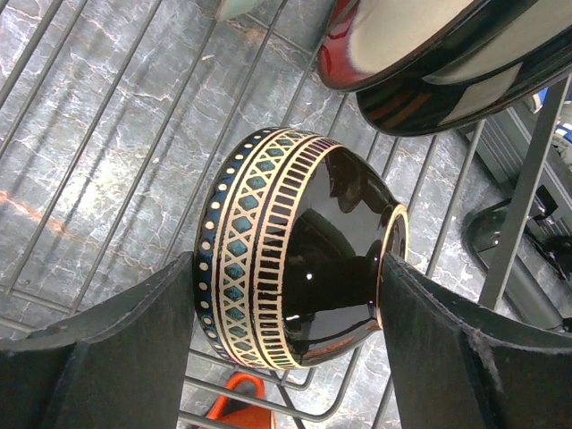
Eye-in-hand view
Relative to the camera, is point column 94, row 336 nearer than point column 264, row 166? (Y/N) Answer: Y
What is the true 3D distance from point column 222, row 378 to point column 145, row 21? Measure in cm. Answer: 21.9 centimetres
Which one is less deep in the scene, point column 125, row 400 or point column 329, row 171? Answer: point column 125, row 400
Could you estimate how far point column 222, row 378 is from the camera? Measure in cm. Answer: 23.7 centimetres
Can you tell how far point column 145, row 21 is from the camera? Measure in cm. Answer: 22.7 centimetres
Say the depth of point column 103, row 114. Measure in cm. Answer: 22.1 centimetres
